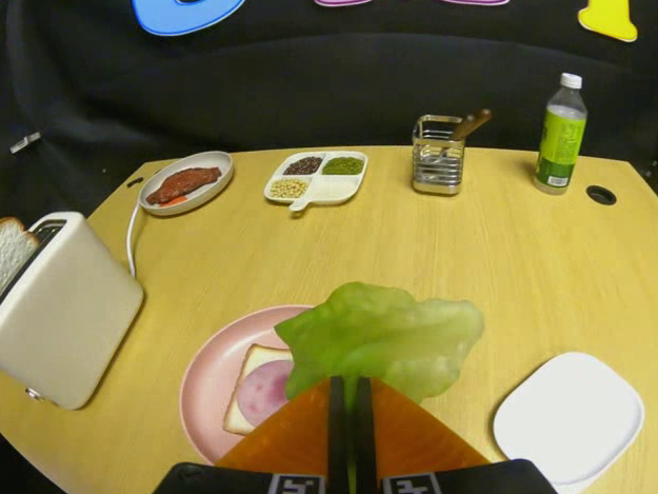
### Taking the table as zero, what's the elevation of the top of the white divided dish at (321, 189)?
Its top is 19 millimeters up.

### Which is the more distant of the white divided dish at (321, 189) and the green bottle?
The white divided dish is deeper.

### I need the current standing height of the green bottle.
Its top is 201 millimeters up.

